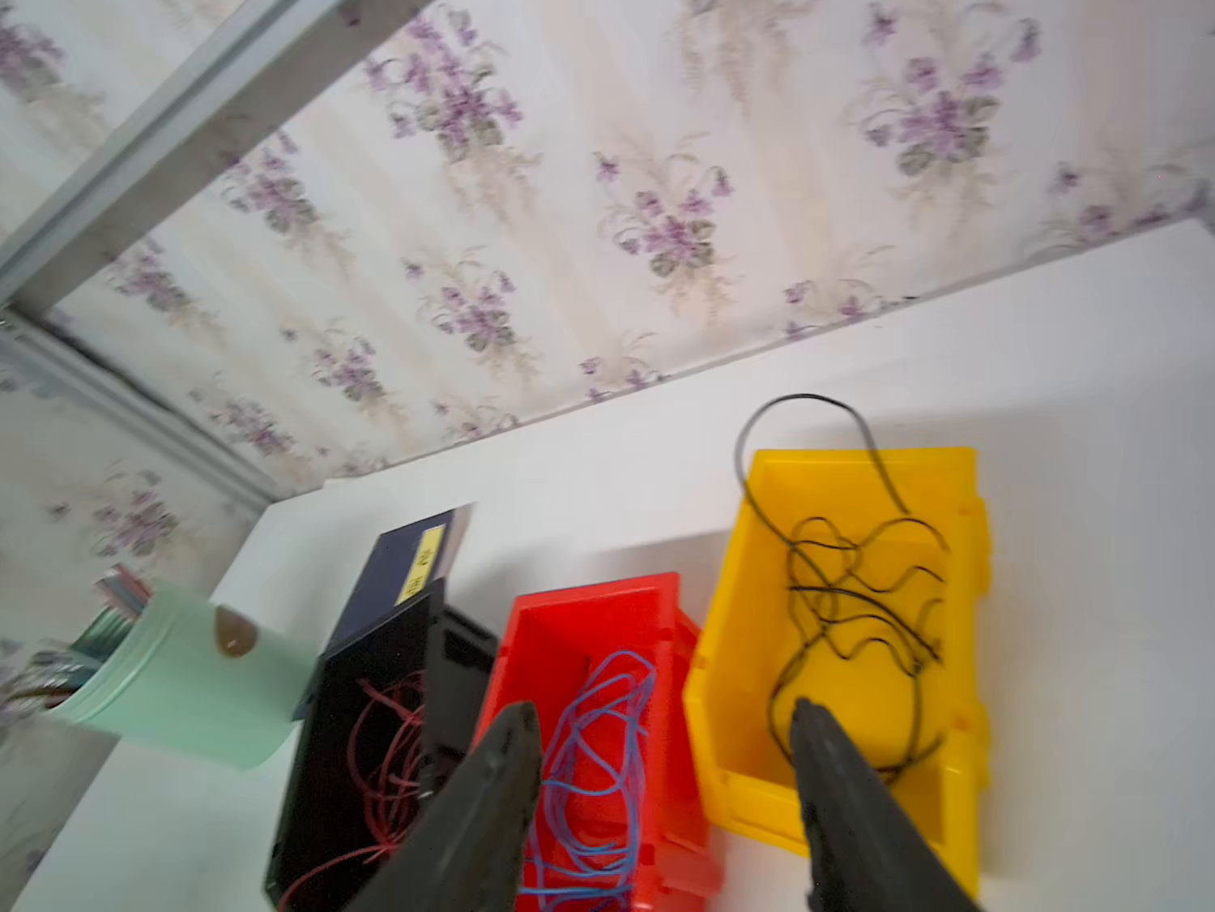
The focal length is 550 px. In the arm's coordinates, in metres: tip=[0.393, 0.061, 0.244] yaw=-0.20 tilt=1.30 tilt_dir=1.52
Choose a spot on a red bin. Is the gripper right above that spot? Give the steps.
Red bin: at (569, 626)
Spot straight below the gripper: (898, 909)
Gap right in the image ≈ -0.155 m
Gap up in the image ≈ 0.132 m
Image right, in the arm's axes = (cos(yaw), sin(yaw)) = (cos(-0.20), sin(-0.20)) = (0.980, -0.199)
Image up, in the arm's axes = (-sin(yaw), cos(yaw)) = (0.199, 0.980)
Move = gap right × image right + gap up × image up = -0.155 × (0.980, -0.199) + 0.132 × (0.199, 0.980) = (-0.126, 0.160) m
Target = tip + move = (0.393, 0.061) + (-0.126, 0.160) = (0.267, 0.221) m
Length of the move = √((-0.126)² + 0.160²) = 0.204 m
Lined up (within 0.02 m)? 0.204 ≥ 0.02, so no
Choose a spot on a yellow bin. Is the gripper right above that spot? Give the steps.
Yellow bin: at (802, 484)
Spot straight below the gripper: (898, 909)
Gap right in the image ≈ 0.009 m (measured parallel to the ground, though from here the point appears left of the landing spot)
Gap up in the image ≈ 0.173 m
Image right, in the arm's axes = (cos(yaw), sin(yaw)) = (cos(-0.20), sin(-0.20)) = (0.980, -0.199)
Image up, in the arm's axes = (-sin(yaw), cos(yaw)) = (0.199, 0.980)
Move = gap right × image right + gap up × image up = 0.009 × (0.980, -0.199) + 0.173 × (0.199, 0.980) = (0.043, 0.168) m
Target = tip + move = (0.393, 0.061) + (0.043, 0.168) = (0.436, 0.229) m
Length of the move = √(0.043² + 0.168²) = 0.173 m
Lined up (within 0.02 m)? 0.173 ≥ 0.02, so no
